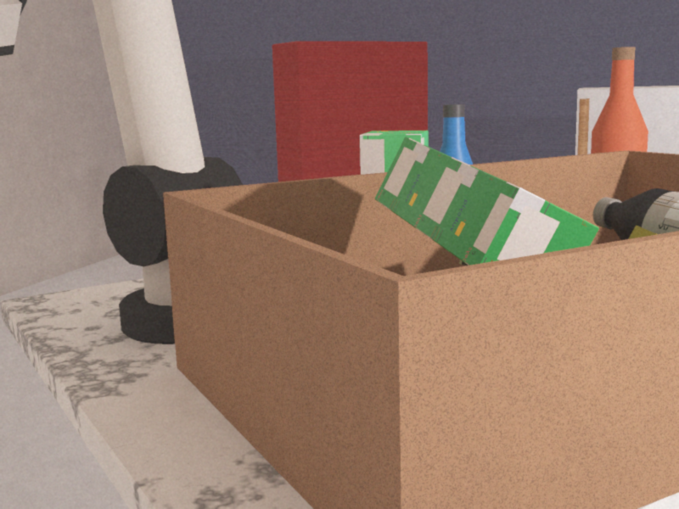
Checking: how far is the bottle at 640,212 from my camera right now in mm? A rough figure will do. 699 millimeters
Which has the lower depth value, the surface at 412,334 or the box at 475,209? The surface at 412,334
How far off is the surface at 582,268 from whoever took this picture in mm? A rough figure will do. 421 millimeters
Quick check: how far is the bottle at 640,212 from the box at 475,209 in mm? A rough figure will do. 224 millimeters
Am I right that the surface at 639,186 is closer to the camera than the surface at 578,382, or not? No
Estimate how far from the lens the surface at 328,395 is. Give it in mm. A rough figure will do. 449 millimeters
